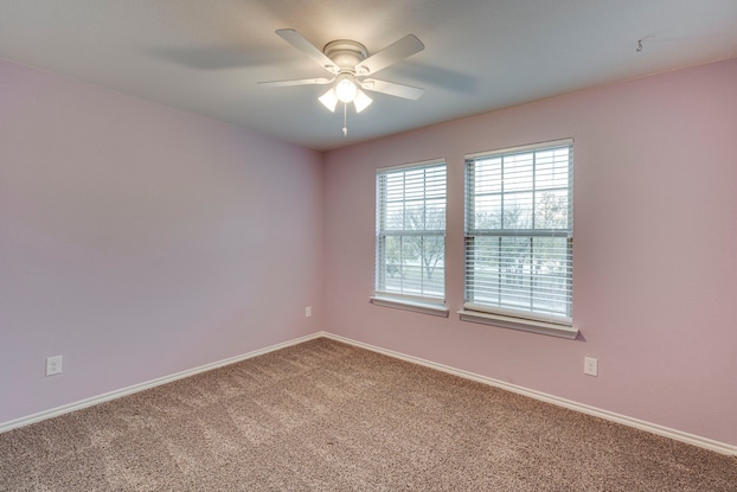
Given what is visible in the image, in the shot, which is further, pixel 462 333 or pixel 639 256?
pixel 462 333

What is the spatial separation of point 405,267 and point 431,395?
1.32 meters

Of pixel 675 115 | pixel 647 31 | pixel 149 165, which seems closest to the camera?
pixel 647 31

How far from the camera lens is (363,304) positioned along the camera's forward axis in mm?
3924

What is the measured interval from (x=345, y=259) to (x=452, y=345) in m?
1.62

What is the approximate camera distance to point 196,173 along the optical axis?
310 centimetres

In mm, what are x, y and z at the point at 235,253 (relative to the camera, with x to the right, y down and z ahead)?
(-1358, 72, 3431)

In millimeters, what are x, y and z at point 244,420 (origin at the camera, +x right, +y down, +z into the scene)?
(-865, 1215, 2358)

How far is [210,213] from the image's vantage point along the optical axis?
3213 mm

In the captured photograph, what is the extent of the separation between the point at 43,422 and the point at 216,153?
2.40 meters

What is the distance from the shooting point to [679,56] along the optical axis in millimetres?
1988

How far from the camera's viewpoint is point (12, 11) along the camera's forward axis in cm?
165

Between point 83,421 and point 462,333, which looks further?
point 462,333

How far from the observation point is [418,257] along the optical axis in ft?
11.5

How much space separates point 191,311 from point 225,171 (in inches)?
54.0

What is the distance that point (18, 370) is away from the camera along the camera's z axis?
7.31 feet

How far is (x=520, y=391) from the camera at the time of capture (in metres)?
2.78

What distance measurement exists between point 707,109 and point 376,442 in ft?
9.51

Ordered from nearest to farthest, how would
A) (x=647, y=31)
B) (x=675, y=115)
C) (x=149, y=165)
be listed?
(x=647, y=31) < (x=675, y=115) < (x=149, y=165)

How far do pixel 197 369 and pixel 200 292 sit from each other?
0.71 meters

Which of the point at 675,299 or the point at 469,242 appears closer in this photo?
the point at 675,299

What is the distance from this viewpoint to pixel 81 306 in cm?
247

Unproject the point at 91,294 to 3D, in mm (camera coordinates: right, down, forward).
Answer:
(-2061, 361, 2512)
